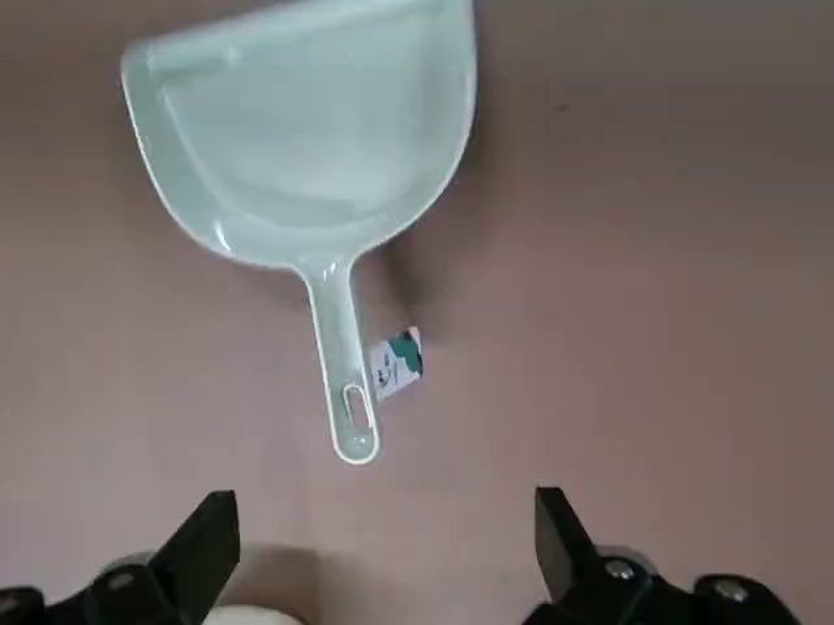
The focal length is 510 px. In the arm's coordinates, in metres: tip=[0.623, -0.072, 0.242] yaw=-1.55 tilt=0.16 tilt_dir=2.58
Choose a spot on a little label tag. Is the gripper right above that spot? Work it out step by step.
Little label tag: pixel (395, 362)
Going straight down, the gripper lands at: (436, 310)
Error right in the picture ≈ -0.029 m
Error up in the picture ≈ -0.035 m
Picture right, in the arm's axes = (cos(yaw), sin(yaw)) = (cos(-1.55), sin(-1.55)) = (0.021, -1.000)
Picture up, in the arm's axes = (-sin(yaw), cos(yaw)) = (1.000, 0.021)
Move = error right · picture right + error up · picture up = -0.029 · (0.021, -1.000) + (-0.035) · (1.000, 0.021) = (-0.036, 0.028) m
New position = tip + move = (0.623, -0.072) + (-0.036, 0.028) = (0.587, -0.044) m
Distance to move = √((-0.036)² + 0.028²) = 0.046 m
Lined up (within 0.02 m)? 0.046 ≥ 0.02, so no
